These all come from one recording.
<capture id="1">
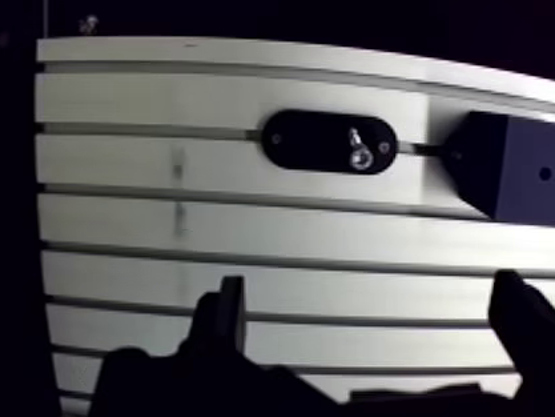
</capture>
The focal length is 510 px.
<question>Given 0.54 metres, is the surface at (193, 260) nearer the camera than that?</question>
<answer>yes</answer>
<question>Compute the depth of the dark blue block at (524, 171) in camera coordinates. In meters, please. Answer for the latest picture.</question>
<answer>0.330</answer>
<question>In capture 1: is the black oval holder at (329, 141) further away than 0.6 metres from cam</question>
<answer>no</answer>
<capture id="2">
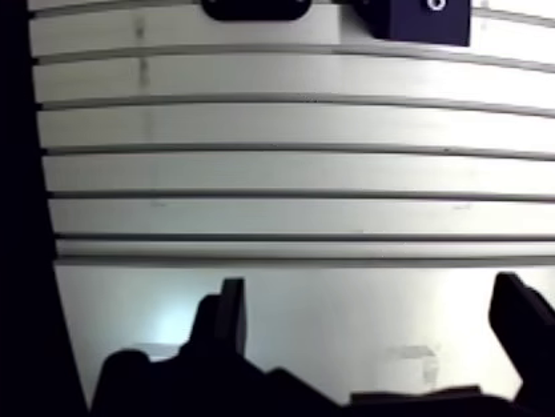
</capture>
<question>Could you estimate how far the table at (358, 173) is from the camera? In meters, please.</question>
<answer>0.528</answer>
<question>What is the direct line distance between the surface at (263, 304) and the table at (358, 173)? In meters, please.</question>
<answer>0.182</answer>
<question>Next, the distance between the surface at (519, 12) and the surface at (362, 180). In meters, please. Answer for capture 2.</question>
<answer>0.250</answer>
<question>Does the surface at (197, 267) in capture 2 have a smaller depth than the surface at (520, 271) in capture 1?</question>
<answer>no</answer>
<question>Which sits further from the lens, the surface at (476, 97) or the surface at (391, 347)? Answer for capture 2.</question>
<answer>surface at (391, 347)</answer>
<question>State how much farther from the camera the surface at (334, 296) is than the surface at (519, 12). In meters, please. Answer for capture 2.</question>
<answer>0.108</answer>
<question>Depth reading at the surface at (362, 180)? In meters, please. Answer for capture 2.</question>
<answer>0.530</answer>
